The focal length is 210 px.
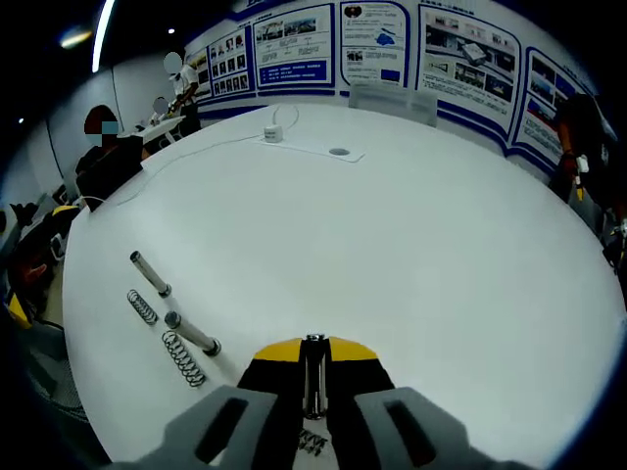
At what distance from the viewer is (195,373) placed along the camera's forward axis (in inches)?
4.48

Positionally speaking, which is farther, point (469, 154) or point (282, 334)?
point (469, 154)

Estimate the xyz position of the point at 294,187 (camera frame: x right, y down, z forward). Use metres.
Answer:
(-0.033, -0.080, 0.291)

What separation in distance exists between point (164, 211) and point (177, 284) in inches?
6.63

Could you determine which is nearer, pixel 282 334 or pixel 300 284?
pixel 282 334

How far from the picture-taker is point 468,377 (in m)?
0.106

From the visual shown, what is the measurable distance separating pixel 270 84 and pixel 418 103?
2.208 m

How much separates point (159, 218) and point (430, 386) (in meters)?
0.394

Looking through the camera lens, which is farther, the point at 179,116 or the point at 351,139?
the point at 179,116

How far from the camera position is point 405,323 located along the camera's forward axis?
148 millimetres

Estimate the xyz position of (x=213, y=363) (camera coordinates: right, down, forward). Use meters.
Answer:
(-0.081, 0.094, 0.125)

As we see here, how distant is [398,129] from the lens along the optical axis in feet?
1.829

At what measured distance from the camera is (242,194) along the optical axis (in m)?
0.284

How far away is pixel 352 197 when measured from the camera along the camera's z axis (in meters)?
0.270

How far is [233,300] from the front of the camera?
16.7 centimetres

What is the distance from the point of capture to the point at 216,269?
190mm

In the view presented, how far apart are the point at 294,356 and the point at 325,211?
19.2cm
